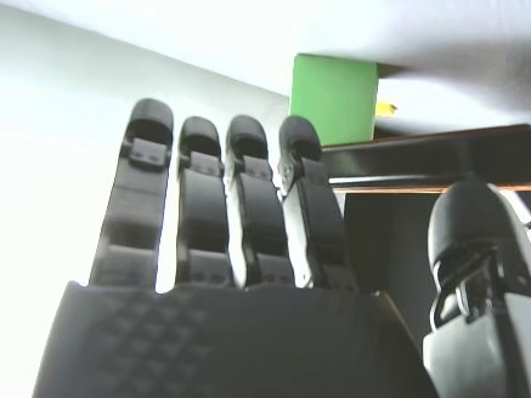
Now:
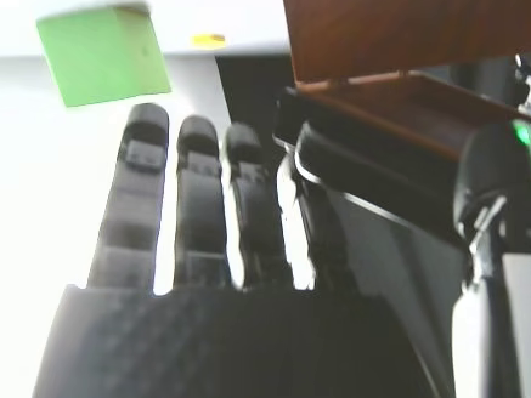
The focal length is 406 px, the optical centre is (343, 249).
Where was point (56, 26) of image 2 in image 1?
[313, 65]
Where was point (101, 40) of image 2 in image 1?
[349, 89]
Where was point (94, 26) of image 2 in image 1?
[349, 75]
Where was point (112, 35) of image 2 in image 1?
[362, 88]
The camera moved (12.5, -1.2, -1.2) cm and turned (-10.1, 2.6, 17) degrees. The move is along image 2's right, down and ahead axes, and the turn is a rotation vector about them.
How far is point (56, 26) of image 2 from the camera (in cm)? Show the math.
Same point in image 1: (313, 65)
Lens distortion: too large to triangulate
Depth ~ 28.4 cm
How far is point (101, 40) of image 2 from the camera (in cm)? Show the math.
Same point in image 1: (349, 89)
Lens distortion: too large to triangulate
Depth ~ 28.8 cm
